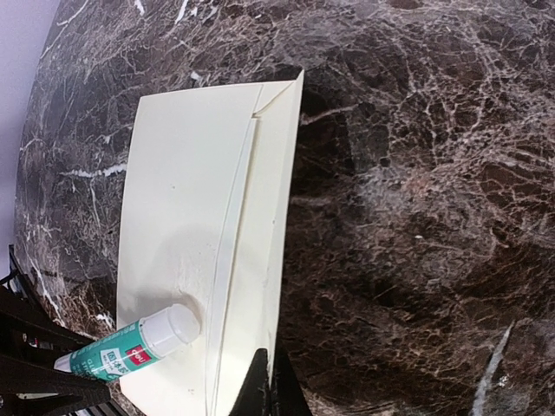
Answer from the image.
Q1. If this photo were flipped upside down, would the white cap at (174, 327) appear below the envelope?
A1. No

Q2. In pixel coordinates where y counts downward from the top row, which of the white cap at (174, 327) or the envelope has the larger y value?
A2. The white cap

